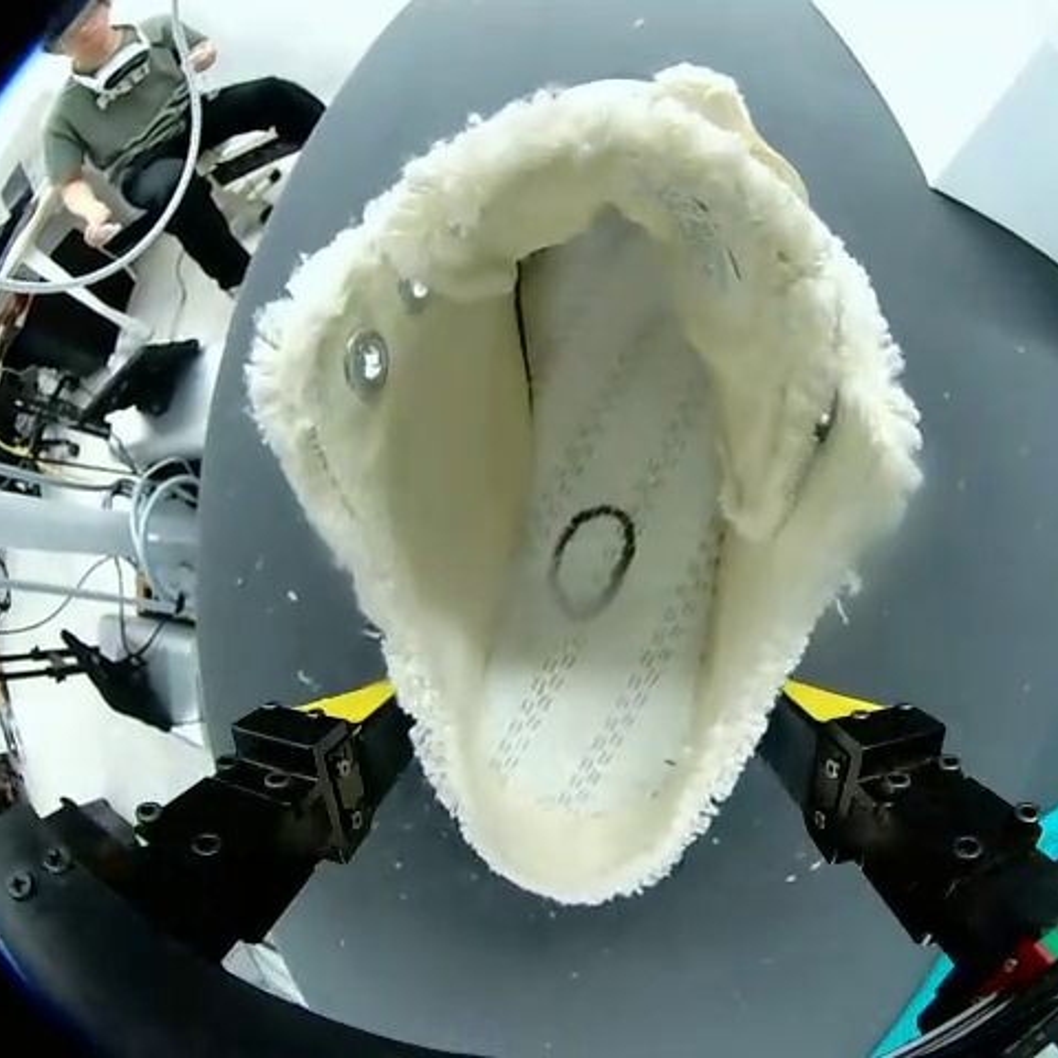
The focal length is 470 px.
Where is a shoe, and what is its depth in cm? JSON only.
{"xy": [602, 446], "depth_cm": 14.4}
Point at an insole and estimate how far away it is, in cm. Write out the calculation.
Position in the image: (607, 607)
Edges: (527, 506), (718, 526)
Apparent size = sqrt((718 - 527)^2 + (526 - 506)^2) = 192 px
Physical size ≈ 5.9 cm
Distance from the camera = focal length * physical size / apparent size = 470 * 5.9 / 192 = 14.4 cm
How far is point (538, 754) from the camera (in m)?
0.131
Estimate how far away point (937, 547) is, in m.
0.145
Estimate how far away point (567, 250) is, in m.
0.152
